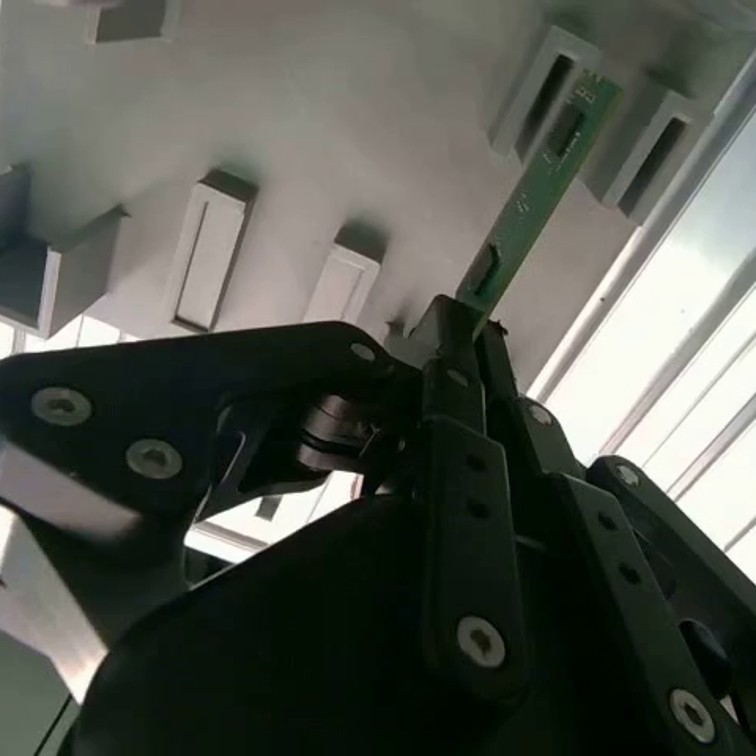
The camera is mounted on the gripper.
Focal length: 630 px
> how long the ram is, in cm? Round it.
6 cm.
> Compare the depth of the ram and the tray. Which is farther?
The tray.
